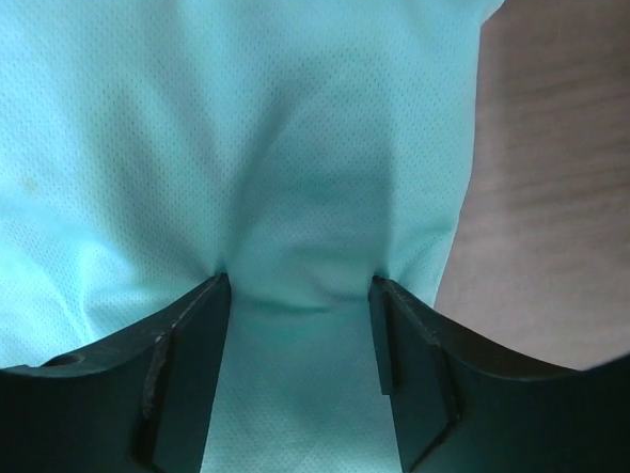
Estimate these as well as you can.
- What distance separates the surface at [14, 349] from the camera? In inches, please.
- Roughly 6.0 inches from the viewpoint.
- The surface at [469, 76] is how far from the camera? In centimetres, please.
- The camera is 13.7 centimetres from the surface at [469, 76].
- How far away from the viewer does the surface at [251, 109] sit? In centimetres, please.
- It's 13.5 centimetres away.
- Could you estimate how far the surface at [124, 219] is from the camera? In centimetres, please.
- Roughly 13.7 centimetres.
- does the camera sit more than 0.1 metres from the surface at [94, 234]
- yes
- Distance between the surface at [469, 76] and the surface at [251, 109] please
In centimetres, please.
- Around 7.2 centimetres, point to point.
